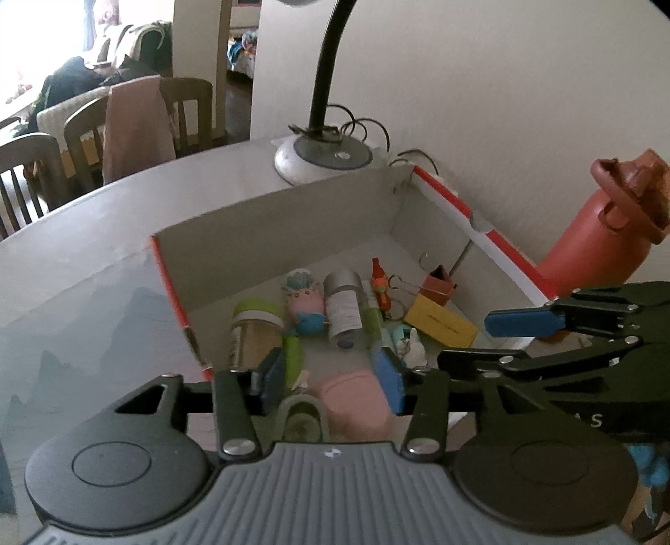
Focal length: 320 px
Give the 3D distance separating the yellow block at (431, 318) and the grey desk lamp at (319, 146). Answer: 31.8 cm
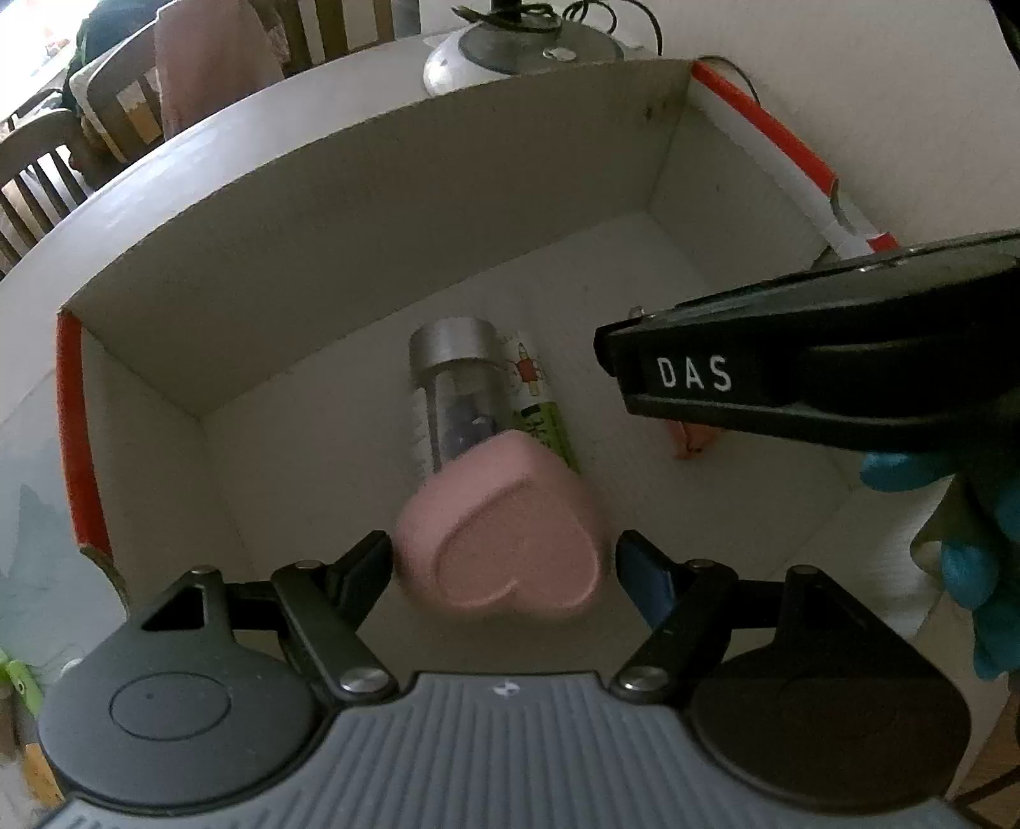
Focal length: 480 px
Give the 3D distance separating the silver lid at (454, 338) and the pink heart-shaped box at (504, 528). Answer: 8.4 cm
